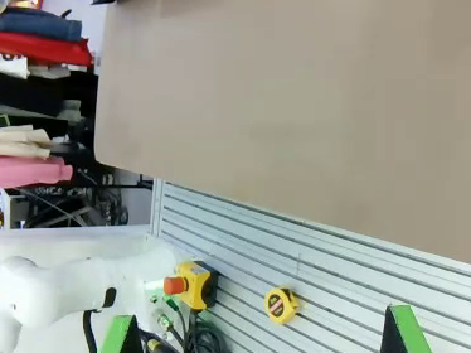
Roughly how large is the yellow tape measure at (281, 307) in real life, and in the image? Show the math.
Real size ≈ 6.0 cm
Edge pixels: (281, 288), (281, 323)
Size in the image = 323 - 288 = 35 px
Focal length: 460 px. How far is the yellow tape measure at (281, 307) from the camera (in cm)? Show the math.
Distance = focal length × real size / size in the image = 460 × 6.0 / 35 = 78.9 cm
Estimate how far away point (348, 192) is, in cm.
50.1
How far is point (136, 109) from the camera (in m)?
0.900
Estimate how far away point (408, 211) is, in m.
0.442
